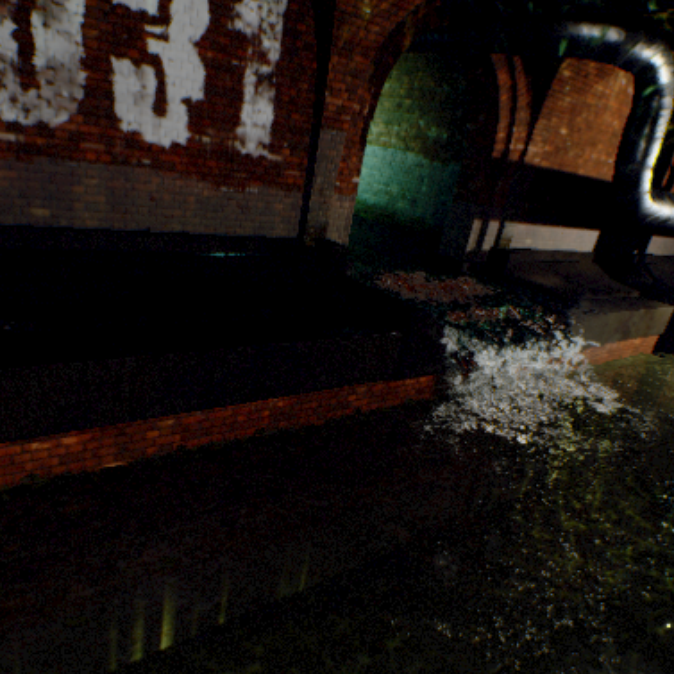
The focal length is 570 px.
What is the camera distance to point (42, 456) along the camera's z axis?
5.15 m

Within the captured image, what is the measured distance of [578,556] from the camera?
472 inches

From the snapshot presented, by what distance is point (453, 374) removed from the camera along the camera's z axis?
9077 mm

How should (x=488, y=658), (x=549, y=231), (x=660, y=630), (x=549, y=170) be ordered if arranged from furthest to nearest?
1. (x=549, y=231)
2. (x=549, y=170)
3. (x=660, y=630)
4. (x=488, y=658)

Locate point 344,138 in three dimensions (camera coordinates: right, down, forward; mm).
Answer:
(89, -2764, 8765)

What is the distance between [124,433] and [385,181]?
10.5 metres

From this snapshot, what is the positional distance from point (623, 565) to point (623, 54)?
32.2 ft

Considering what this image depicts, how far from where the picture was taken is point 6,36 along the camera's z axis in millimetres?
5991

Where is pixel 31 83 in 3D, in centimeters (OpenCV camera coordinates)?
(-315, -254, 623)

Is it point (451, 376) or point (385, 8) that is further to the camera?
point (451, 376)

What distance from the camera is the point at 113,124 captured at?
687cm

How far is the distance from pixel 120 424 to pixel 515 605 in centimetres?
831

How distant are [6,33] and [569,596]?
12220 mm

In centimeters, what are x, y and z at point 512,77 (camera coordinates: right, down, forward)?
(305, -440, 1090)

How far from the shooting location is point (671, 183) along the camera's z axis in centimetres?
1663

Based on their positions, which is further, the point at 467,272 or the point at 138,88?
the point at 467,272

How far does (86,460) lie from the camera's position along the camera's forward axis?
5459 millimetres

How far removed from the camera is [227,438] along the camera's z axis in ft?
21.5

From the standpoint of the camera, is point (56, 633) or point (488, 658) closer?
point (56, 633)

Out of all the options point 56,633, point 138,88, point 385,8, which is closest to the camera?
point 56,633

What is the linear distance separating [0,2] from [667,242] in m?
17.8

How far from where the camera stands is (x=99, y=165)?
22.6ft

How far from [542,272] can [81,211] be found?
9771mm
